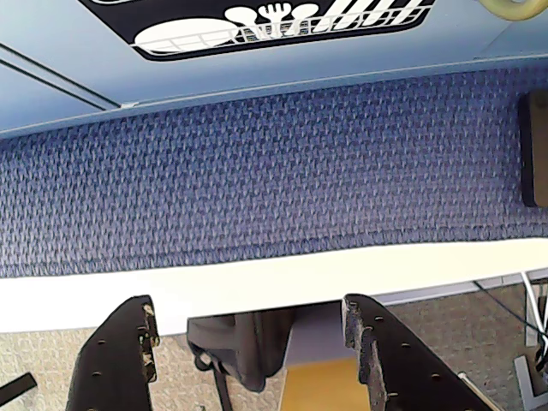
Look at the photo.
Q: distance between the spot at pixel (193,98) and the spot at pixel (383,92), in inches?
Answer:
A straight line from the spot at pixel (193,98) to the spot at pixel (383,92) would be 3.5 inches long.
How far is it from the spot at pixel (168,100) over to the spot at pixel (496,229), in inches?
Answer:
Between the spot at pixel (168,100) and the spot at pixel (496,229), the distance is 6.7 inches.
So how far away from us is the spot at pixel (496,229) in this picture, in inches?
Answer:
Along the camera's viewing axis, the spot at pixel (496,229) is 10.6 inches out.
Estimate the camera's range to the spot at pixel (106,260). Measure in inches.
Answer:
The z-distance from the camera to the spot at pixel (106,260) is 10.8 inches.
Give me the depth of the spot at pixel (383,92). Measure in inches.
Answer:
The distance between the lens and the spot at pixel (383,92) is 10.3 inches.
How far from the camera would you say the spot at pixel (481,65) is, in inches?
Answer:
The depth at the spot at pixel (481,65) is 10.2 inches.
